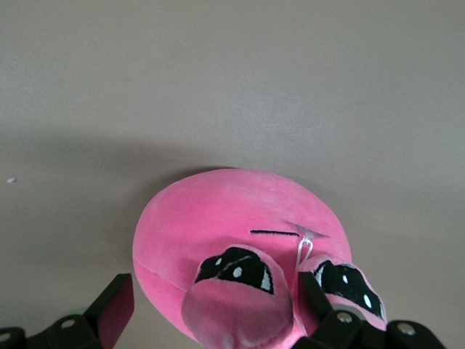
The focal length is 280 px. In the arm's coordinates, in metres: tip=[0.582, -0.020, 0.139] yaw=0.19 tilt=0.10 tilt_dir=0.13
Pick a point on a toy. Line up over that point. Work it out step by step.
Toy: pixel (225, 239)
Spot straight below the gripper: (215, 278)
Error right in the picture ≈ 0.007 m
Error up in the picture ≈ 0.017 m
Picture right, in the arm's axes = (cos(yaw), sin(yaw)) = (cos(0.19), sin(0.19)) = (0.982, 0.189)
Picture up, in the arm's axes = (-sin(yaw), cos(yaw)) = (-0.189, 0.982)
Move = error right × picture right + error up × picture up = 0.007 × (0.982, 0.189) + 0.017 × (-0.189, 0.982) = (0.004, 0.018) m
Target = tip + move = (0.582, -0.020) + (0.004, 0.018) = (0.586, -0.002) m
Length of the move = √(0.004² + 0.018²) = 0.018 m
Lined up before moving (within 0.02 m)? 0.018 < 0.02, so yes
